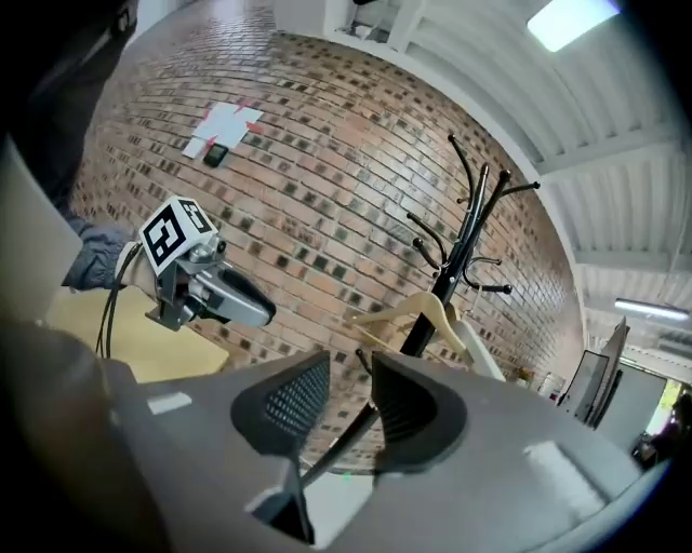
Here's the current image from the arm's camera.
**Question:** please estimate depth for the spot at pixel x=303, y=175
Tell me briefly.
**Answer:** Measured from the camera, the spot at pixel x=303, y=175 is 0.527 m away.

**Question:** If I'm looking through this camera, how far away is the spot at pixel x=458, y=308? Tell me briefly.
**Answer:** Looking through the camera, the spot at pixel x=458, y=308 is about 0.675 m away.

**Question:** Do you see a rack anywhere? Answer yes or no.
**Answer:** yes

